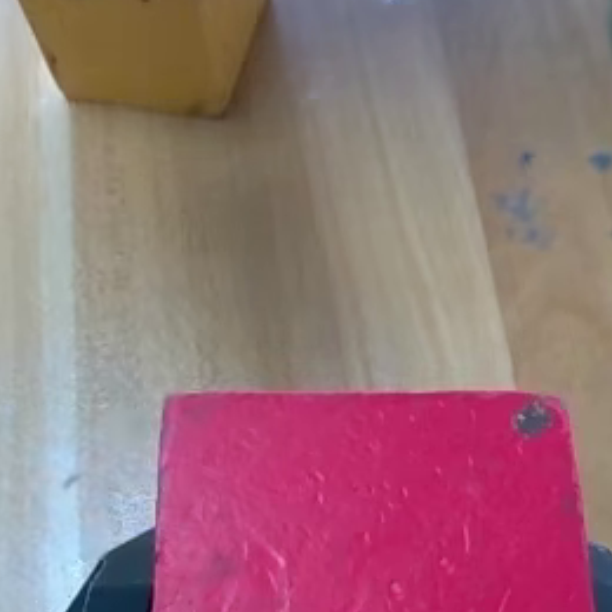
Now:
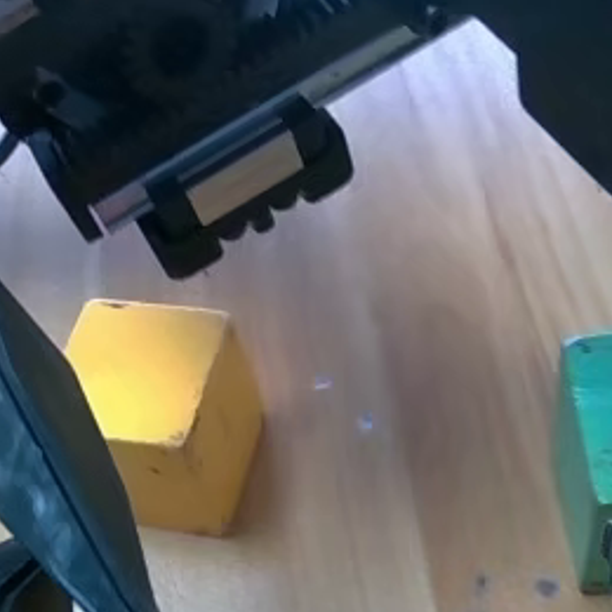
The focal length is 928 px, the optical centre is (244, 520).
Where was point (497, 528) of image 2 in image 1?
[545, 100]
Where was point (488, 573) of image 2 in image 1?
[534, 148]
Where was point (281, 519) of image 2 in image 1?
[290, 98]
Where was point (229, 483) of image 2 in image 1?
[230, 51]
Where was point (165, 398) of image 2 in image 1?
out of view
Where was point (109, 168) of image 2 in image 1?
out of view
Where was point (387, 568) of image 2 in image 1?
[415, 145]
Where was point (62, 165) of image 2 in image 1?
out of view
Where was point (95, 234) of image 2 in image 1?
out of view
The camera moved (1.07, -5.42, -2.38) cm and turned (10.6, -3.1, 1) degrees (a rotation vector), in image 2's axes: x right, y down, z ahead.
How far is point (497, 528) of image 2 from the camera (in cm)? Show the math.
In image 1: (545, 100)
Lens distortion: small
Without the rotation = (545, 100) rotated by (-10.6, 3.1, -1) degrees = (575, 282)
Shift in y = 282 - 528 = -246 px
Pixels from centre = 282 - 520 = -238 px
Depth = (focal length × move down - pixels from centre × move ahead) / shift = (928 × (-5.42) - (-238) × (-2.38)) / (-246) = (-5029.76 - 566.44) / (-246) = -5596.2 / (-246) = 22.7 cm
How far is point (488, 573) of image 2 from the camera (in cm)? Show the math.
In image 1: (534, 148)
Lens distortion: small
Without the rotation = (534, 148) rotated by (-10.6, 3.1, -1) degrees = (568, 326)
Shift in y = 326 - 573 = -247 px
Pixels from centre = 326 - 520 = -194 px
Depth = (focal length × move down - pixels from centre × move ahead) / shift = (928 × (-5.42) - (-194) × (-2.38)) / (-247) = (-5029.76 - 461.72) / (-247) = -5491.48 / (-247) = 22.2 cm
